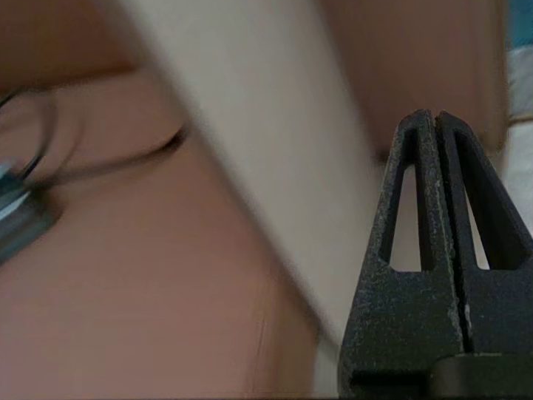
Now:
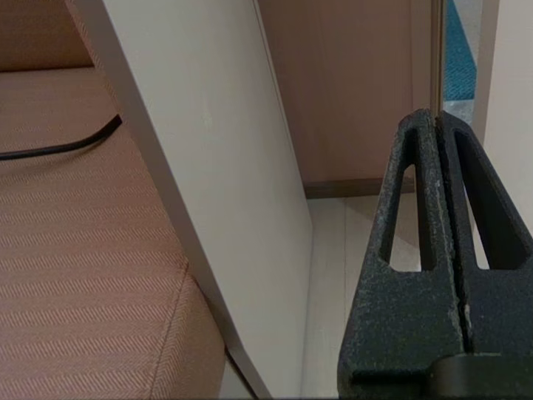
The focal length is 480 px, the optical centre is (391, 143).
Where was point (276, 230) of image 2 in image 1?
[350, 208]
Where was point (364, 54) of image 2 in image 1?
[421, 16]
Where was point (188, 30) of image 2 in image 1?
[240, 38]
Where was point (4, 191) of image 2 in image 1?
[102, 200]
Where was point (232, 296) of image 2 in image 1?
[315, 286]
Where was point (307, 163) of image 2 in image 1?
[375, 131]
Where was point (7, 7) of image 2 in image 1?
[77, 20]
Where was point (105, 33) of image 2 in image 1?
[160, 69]
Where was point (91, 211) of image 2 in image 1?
[178, 215]
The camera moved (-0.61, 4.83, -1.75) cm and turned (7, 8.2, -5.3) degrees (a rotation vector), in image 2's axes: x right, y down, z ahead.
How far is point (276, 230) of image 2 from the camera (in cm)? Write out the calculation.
In image 1: (350, 208)
Lens distortion: small
Corrected for the turn = (350, 208) rotated by (-7, -8.2, 5.3) degrees = (269, 264)
Shift in y = 264 - 230 = 34 px
Pixels from centre = 264 - 143 = 121 px
Depth = (focal length * move down - pixels from centre * move ahead) / shift = (480 * 4.83 - 121 * (-1.75)) / 34 = (2318.4 - (-211.75)) / 34 = 2530.15 / 34 = 74.4 cm
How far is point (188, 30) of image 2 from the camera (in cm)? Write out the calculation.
In image 1: (240, 38)
Lens distortion: small
Corrected for the turn = (240, 38) rotated by (-7, -8.2, 5.3) degrees = (173, 77)
Shift in y = 77 - 30 = 47 px
Pixels from centre = 77 - 143 = -66 px
Depth = (focal length * move down - pixels from centre * move ahead) / shift = (480 * 4.83 - (-66) * (-1.75)) / 47 = (2318.4 - 115.5) / 47 = 2202.9 / 47 = 46.9 cm
